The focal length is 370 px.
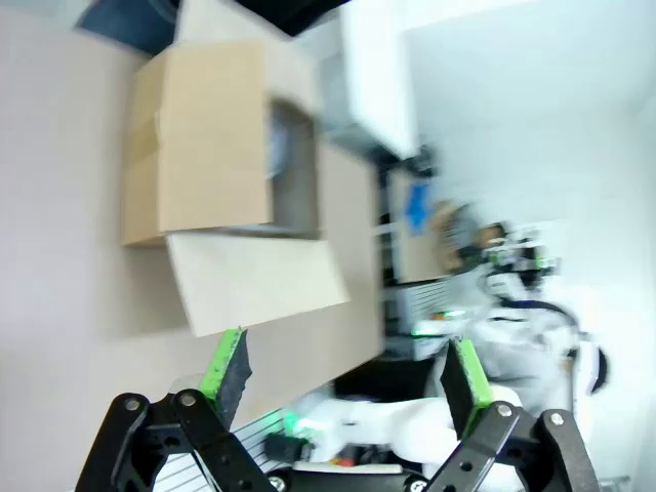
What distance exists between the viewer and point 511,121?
273.2 centimetres

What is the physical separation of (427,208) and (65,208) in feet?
6.422

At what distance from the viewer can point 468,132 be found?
294.3 centimetres

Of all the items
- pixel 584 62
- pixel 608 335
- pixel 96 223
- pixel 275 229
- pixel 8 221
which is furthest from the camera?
pixel 608 335

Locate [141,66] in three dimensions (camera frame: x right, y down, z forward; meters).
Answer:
(-0.286, -0.285, 0.473)

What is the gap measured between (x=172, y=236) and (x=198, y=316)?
0.096 meters

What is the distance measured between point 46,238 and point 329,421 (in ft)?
2.573

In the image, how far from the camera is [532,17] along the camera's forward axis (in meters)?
1.478

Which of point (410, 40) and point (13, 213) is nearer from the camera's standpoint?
point (13, 213)

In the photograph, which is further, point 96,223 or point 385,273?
point 385,273

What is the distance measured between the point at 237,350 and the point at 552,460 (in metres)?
0.113

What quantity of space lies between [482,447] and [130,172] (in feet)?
1.627

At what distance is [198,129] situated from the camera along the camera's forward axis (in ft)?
1.411

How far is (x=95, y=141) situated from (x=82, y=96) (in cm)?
6.8

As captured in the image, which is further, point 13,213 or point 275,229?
point 275,229

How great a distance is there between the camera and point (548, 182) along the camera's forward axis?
2.618 m

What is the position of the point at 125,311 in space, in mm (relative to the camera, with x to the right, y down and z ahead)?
(-267, 79, 438)

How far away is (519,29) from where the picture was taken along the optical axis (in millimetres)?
1598

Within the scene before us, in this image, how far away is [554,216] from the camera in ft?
8.576

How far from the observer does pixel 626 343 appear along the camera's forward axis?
228.8 centimetres

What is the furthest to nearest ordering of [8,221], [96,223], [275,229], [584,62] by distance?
[584,62] > [275,229] > [96,223] > [8,221]

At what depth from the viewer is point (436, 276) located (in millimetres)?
2201

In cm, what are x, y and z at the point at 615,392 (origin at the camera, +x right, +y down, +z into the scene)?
(244.4, 119.4, 232.5)
